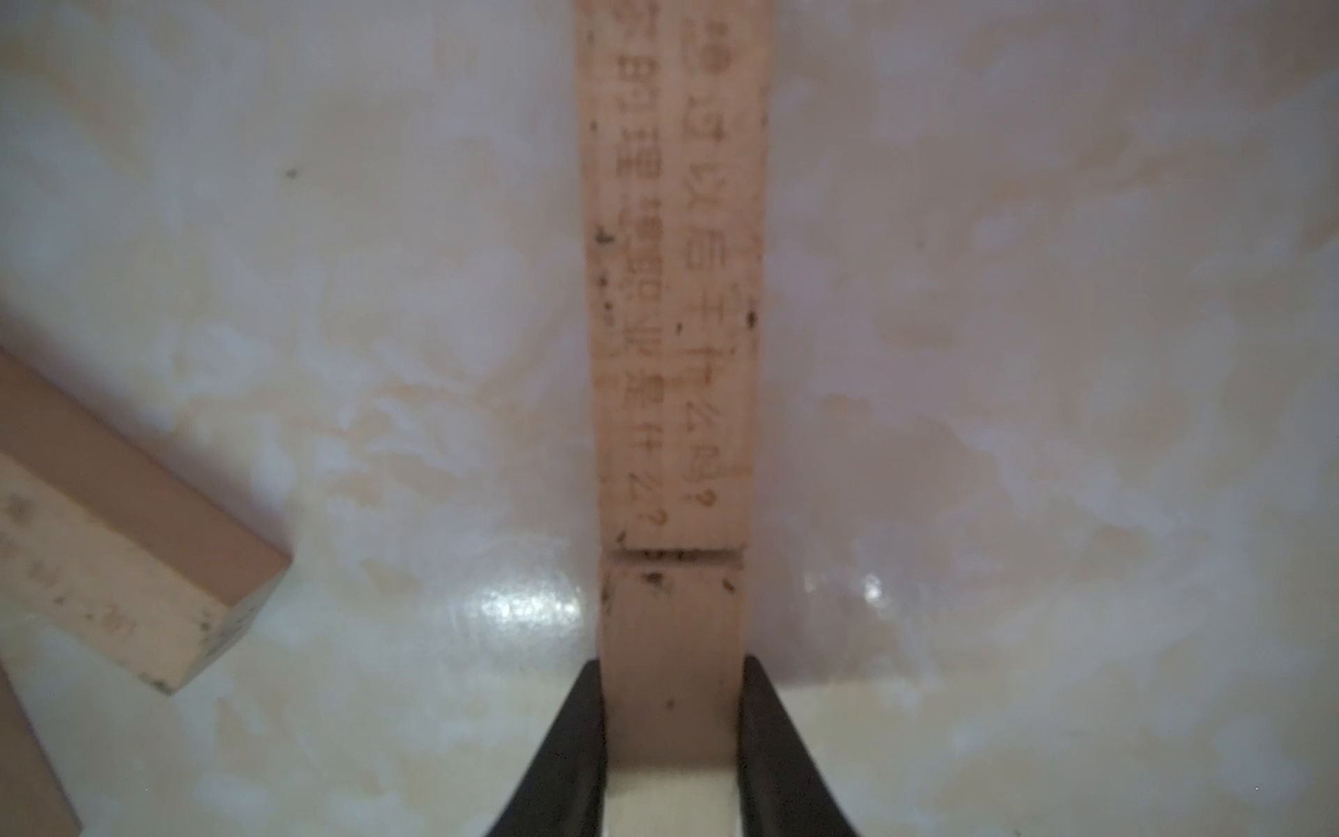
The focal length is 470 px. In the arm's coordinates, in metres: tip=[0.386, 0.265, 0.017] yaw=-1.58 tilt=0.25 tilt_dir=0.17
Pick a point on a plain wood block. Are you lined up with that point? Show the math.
Plain wood block: at (670, 616)
Spot straight below the gripper: (666, 687)
Offset right in the picture ≈ 0.001 m
Offset up in the picture ≈ 0.024 m
Picture right, in the arm's axes = (cos(yaw), sin(yaw)) = (cos(-1.58), sin(-1.58)) = (-0.009, -1.000)
Picture up, in the arm's axes = (-sin(yaw), cos(yaw)) = (1.000, -0.009)
Move = offset right × picture right + offset up × picture up = 0.001 × (-0.009, -1.000) + 0.024 × (1.000, -0.009) = (0.024, -0.001) m
Target = tip + move = (0.386, 0.265) + (0.024, -0.001) = (0.410, 0.264) m
Distance to move = √(0.024² + (-0.001)²) = 0.024 m
Lined up (within 0.02 m)? 0.024 ≥ 0.02, so no
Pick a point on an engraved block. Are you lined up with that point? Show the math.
Engraved block: at (674, 290)
Spot straight below the gripper: (666, 687)
Offset right in the picture ≈ 0.001 m
Offset up in the picture ≈ 0.073 m
Picture right, in the arm's axes = (cos(yaw), sin(yaw)) = (cos(-1.58), sin(-1.58)) = (-0.009, -1.000)
Picture up, in the arm's axes = (-sin(yaw), cos(yaw)) = (1.000, -0.009)
Move = offset right × picture right + offset up × picture up = 0.001 × (-0.009, -1.000) + 0.073 × (1.000, -0.009) = (0.073, -0.002) m
Target = tip + move = (0.386, 0.265) + (0.073, -0.002) = (0.459, 0.263) m
Distance to move = √(0.073² + (-0.002)²) = 0.073 m
Lined up (within 0.02 m)? 0.073 ≥ 0.02, so no
